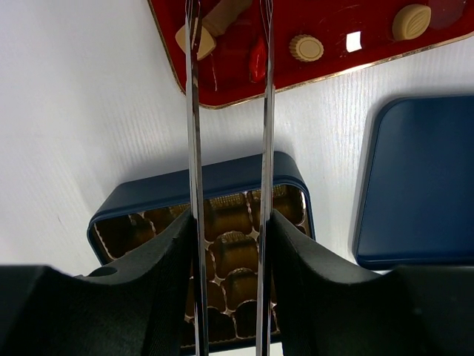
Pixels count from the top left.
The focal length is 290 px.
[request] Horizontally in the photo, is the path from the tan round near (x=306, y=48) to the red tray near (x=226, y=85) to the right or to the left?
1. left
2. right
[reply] 1.
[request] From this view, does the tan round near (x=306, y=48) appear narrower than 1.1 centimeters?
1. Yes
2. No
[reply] 2.
